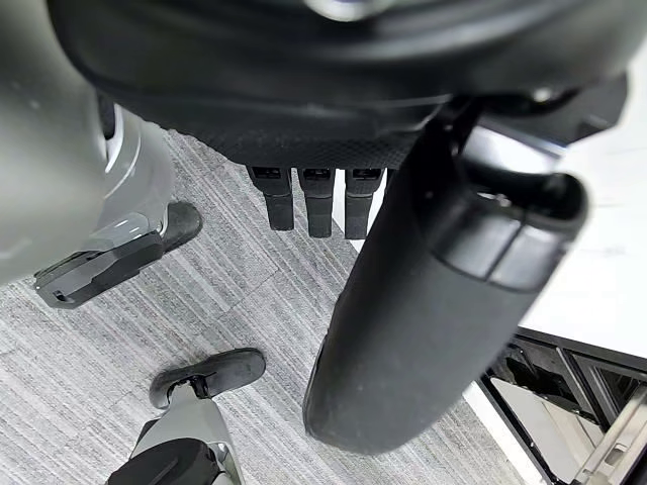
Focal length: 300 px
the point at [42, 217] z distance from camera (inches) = 3.8
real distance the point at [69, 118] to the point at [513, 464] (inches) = 41.1
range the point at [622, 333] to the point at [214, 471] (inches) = 14.6
